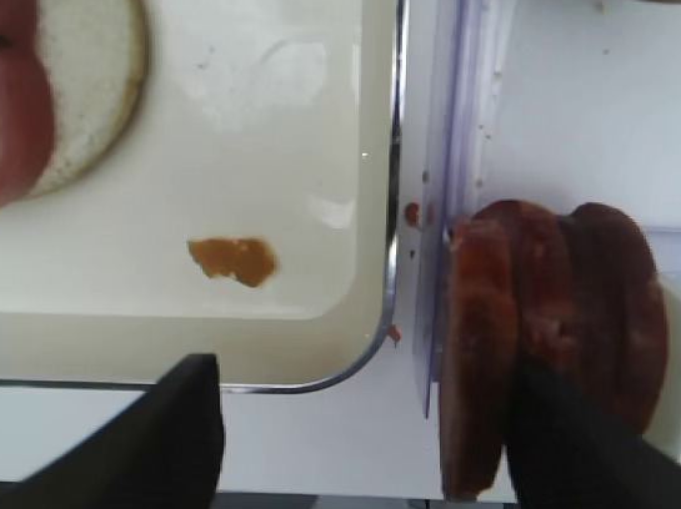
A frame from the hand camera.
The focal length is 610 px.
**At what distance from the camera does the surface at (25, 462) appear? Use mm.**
222 mm

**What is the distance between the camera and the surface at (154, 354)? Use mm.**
184 mm

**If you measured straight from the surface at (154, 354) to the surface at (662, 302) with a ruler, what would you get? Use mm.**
137 mm

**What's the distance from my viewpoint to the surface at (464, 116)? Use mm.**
168 mm

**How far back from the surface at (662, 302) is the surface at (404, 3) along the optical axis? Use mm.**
27 mm

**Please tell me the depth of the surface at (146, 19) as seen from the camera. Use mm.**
160 mm

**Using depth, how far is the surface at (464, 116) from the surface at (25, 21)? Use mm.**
112 mm

